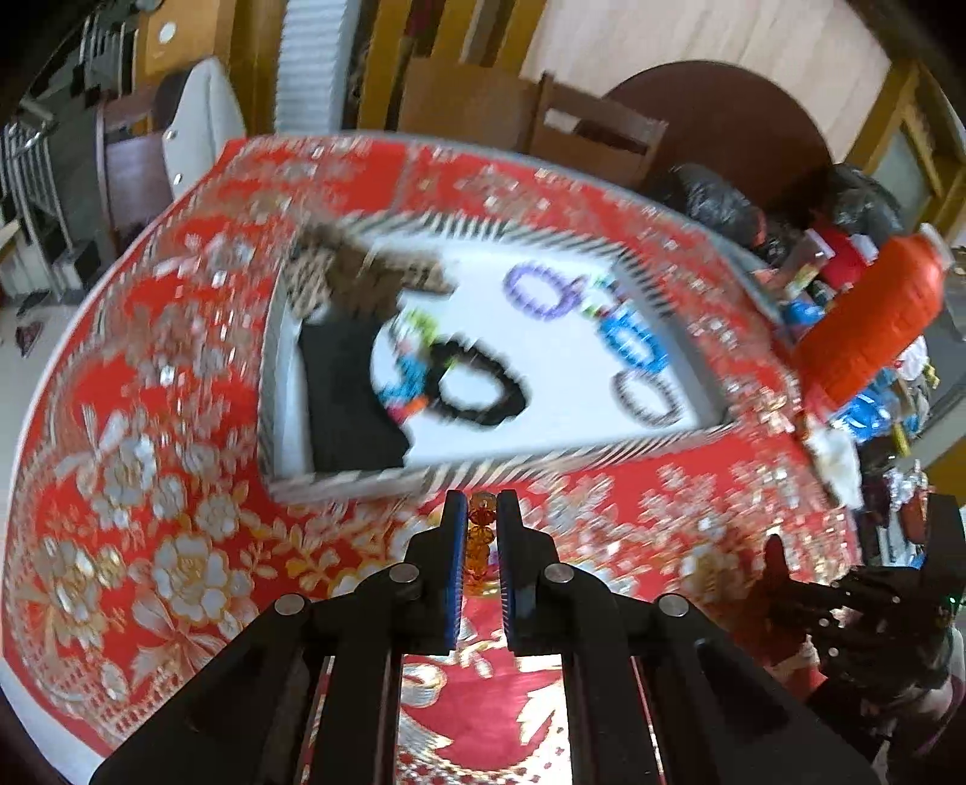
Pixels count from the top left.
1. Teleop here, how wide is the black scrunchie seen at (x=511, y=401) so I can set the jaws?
approximately 6.5cm
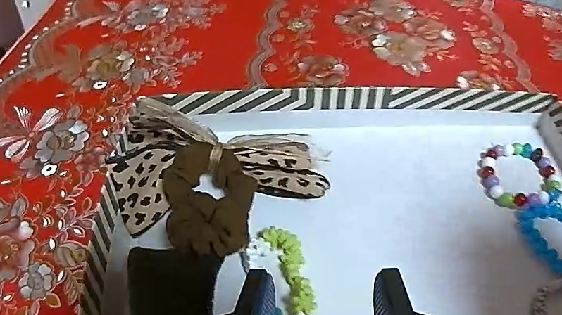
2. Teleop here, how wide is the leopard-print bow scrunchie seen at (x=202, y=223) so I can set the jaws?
approximately 5.1cm
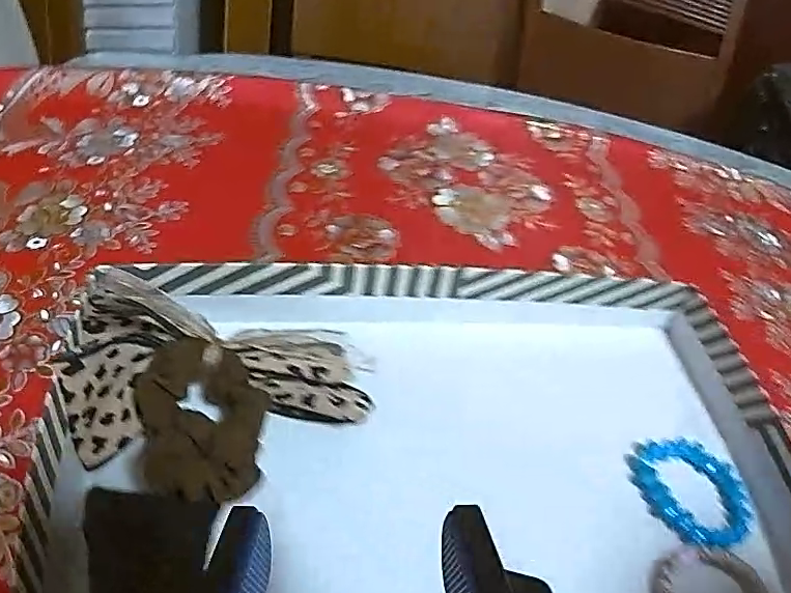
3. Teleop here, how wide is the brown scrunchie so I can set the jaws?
approximately 5.1cm
